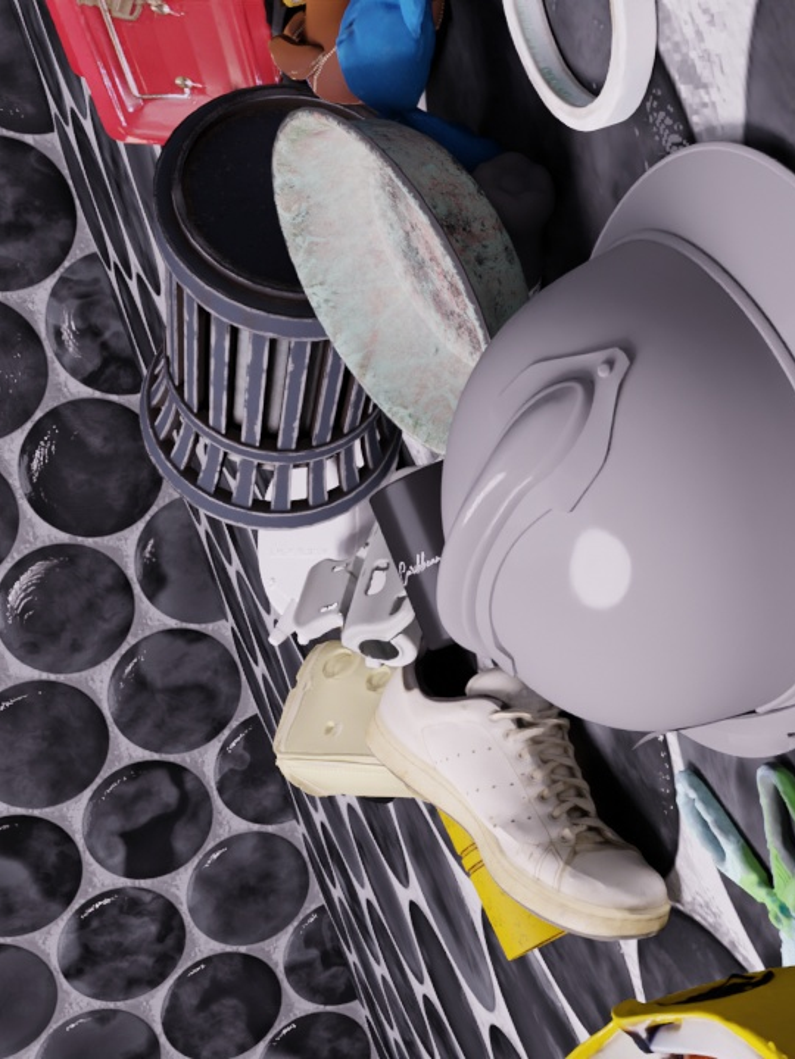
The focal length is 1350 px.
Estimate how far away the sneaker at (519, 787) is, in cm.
77.8
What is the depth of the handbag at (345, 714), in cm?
96.1
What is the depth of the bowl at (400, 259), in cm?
56.4
